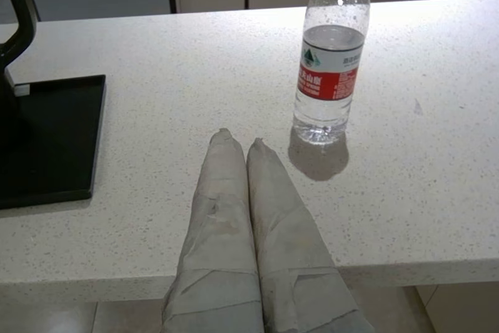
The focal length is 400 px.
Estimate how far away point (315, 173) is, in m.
0.43
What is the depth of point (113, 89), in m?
0.57
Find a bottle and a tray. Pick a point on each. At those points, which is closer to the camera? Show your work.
Bottle: at (337, 12), depth ≈ 37.2 cm
Tray: at (40, 173), depth ≈ 44.8 cm
Depths: 37.2 < 44.8
Answer: bottle
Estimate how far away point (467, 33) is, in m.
0.64
